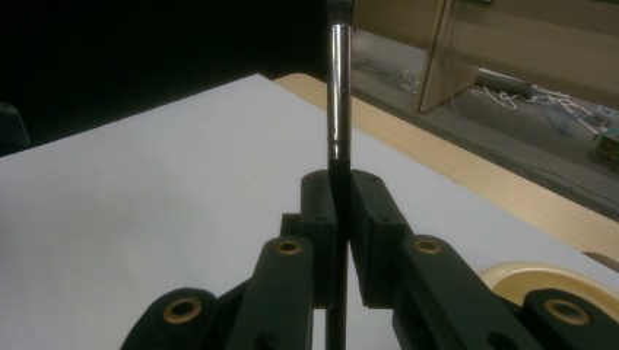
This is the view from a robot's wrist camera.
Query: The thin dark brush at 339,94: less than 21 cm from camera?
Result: Yes
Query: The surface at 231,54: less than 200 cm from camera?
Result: Yes
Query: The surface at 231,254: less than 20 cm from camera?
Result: No
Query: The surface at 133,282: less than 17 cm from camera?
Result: No
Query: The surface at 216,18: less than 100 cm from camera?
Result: Yes
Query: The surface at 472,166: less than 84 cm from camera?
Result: Yes
